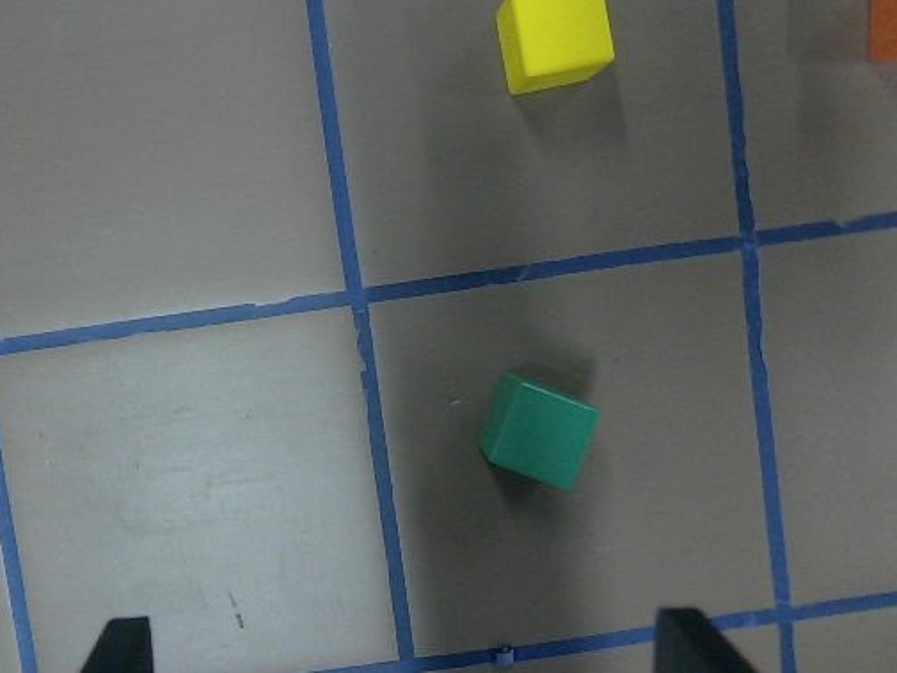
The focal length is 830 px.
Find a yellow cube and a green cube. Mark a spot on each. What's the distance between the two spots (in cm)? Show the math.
Yellow cube: at (555, 34), depth ≈ 44.7 cm
Green cube: at (535, 437), depth ≈ 46.4 cm
Offset in the image plane ≈ 21.9 cm
Depth offset = 46.4 - 44.7 = 1.7 cm
Straight-line distance = √(offset in the image plane² + depth offset²) = √(21.9² + 1.7²) = 22.0 cm
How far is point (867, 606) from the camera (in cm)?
53.5
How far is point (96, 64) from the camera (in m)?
0.492
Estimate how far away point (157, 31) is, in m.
0.489
